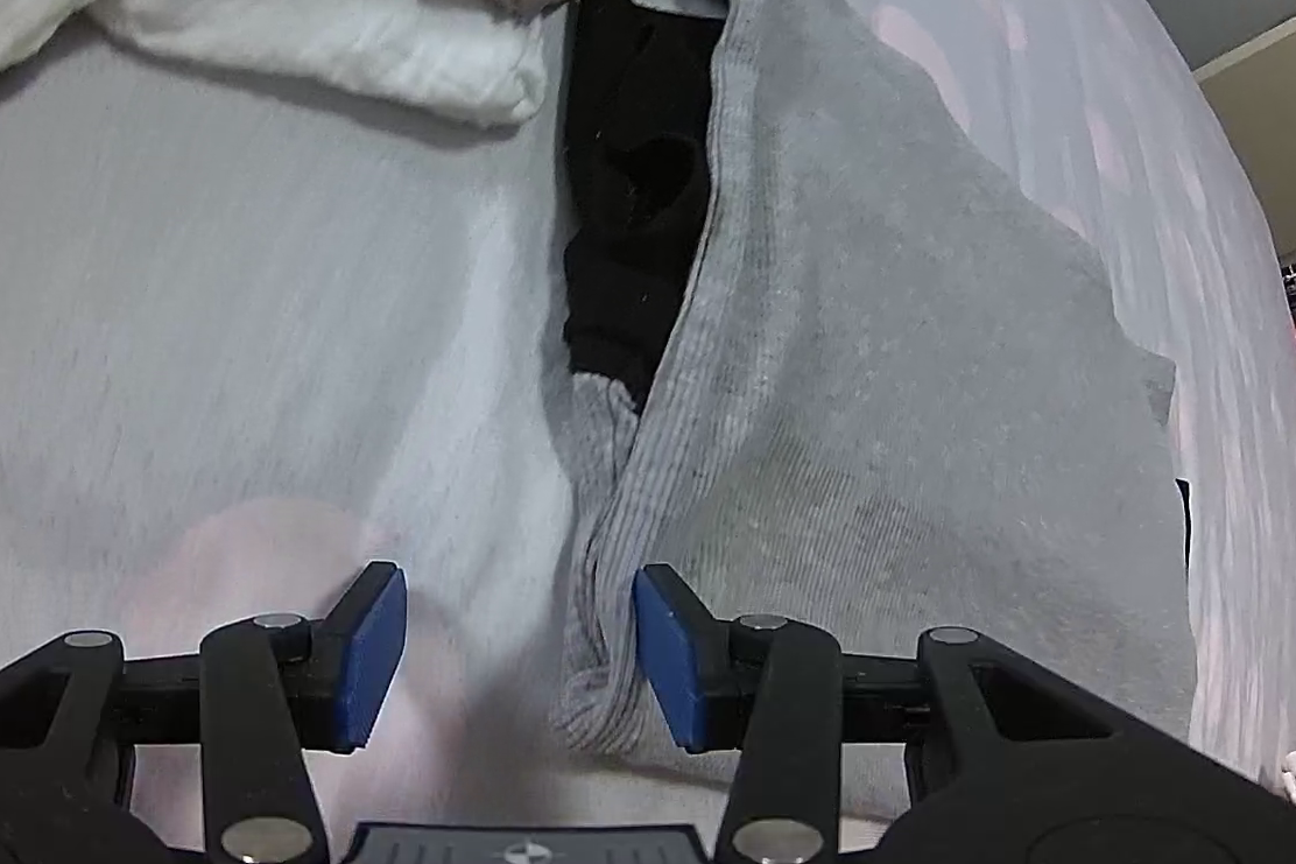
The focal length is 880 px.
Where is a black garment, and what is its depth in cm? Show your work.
Pixel: (639, 93)
Edge pixels: (571, 192), (708, 203)
Size in the image = √((708 − 571)² + (203 − 192)²) = 137 px
Actual size ≈ 3.2 cm
Distance from the camera = focal length × actual size / size in the image = 880 × 3.2 / 137 = 20.6 cm
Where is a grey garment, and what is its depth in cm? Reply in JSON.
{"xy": [904, 419], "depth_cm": 23.5}
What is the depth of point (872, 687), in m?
0.090
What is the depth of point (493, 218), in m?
0.193
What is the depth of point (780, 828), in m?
0.062
